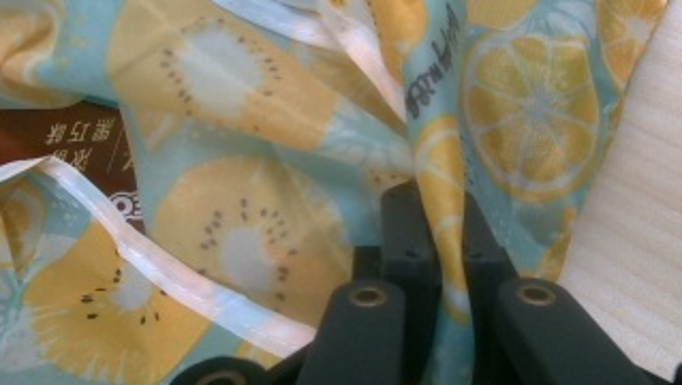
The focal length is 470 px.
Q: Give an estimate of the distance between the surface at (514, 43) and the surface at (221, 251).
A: 93 millimeters.
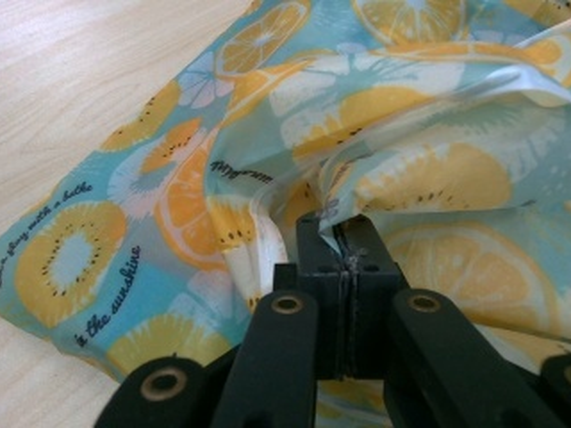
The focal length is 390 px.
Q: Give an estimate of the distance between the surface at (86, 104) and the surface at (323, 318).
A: 174 millimeters.
